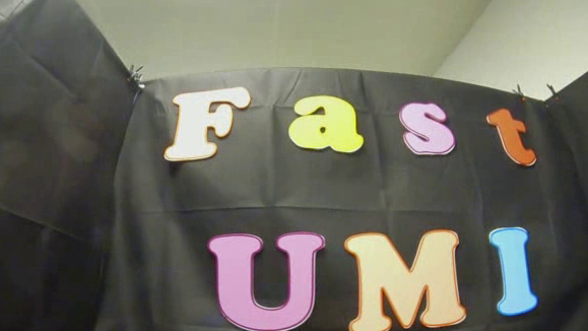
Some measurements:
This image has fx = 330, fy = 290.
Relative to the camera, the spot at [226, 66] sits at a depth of 246.8cm.
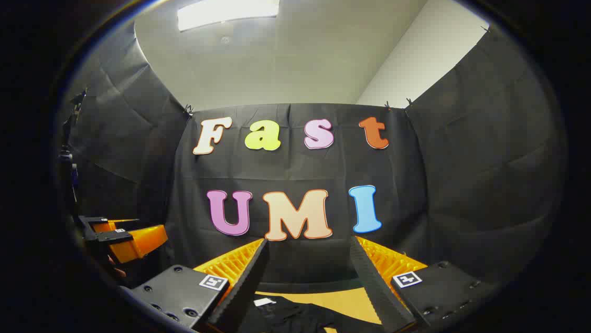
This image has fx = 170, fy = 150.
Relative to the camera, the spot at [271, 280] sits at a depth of 73.9cm.
